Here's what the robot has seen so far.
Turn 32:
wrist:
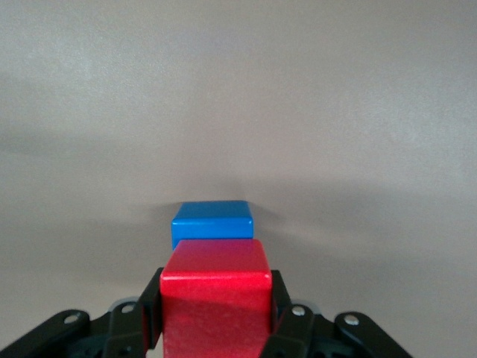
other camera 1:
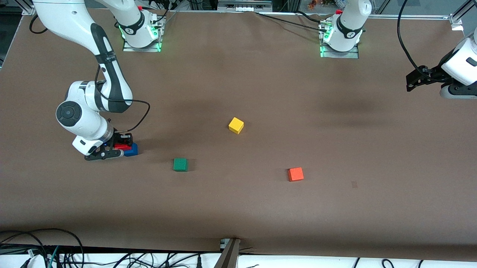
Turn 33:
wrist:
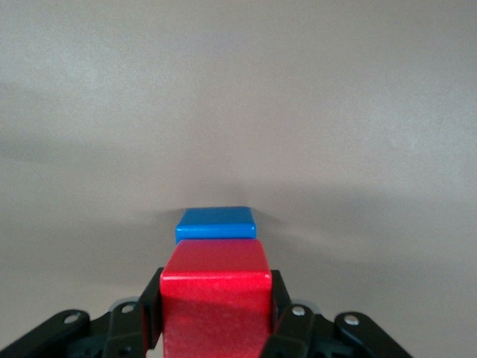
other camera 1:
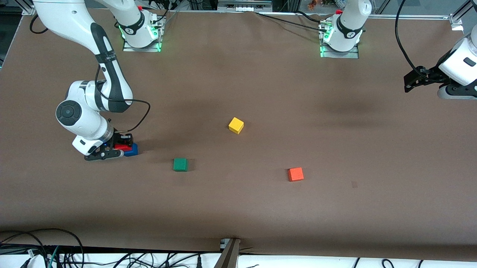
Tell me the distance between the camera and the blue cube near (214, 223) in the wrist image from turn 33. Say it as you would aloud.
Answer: Eighteen centimetres.
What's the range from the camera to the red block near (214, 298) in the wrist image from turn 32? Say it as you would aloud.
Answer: Thirteen centimetres.
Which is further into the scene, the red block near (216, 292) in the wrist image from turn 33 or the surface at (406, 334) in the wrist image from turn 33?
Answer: The surface at (406, 334) in the wrist image from turn 33.
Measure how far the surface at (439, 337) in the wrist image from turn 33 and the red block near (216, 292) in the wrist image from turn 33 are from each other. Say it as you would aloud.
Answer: Twenty-three centimetres.
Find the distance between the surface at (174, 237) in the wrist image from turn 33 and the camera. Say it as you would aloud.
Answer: Twenty-two centimetres.
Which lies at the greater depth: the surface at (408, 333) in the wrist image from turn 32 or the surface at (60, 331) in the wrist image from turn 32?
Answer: The surface at (408, 333) in the wrist image from turn 32.
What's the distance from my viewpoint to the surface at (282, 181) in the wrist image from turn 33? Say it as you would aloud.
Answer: Twenty-two centimetres.
